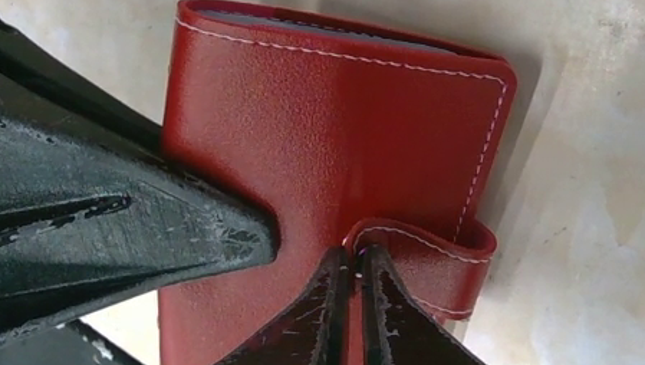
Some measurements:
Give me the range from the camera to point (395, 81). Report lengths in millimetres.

132 mm

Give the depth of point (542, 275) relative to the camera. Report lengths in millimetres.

151 mm

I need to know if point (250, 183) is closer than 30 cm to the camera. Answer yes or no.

yes

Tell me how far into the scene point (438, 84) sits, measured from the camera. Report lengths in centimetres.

13.3 cm

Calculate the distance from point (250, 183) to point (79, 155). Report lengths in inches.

1.4 in

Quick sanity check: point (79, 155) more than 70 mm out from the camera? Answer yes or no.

yes

